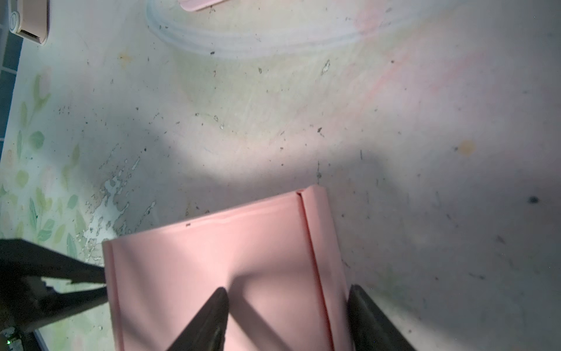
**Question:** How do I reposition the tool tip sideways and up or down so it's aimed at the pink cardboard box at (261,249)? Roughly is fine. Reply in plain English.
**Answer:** Correction is 0.01 metres to the left and 0.02 metres up.

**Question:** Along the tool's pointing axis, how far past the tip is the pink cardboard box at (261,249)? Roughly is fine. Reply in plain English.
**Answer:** 0.01 metres forward.

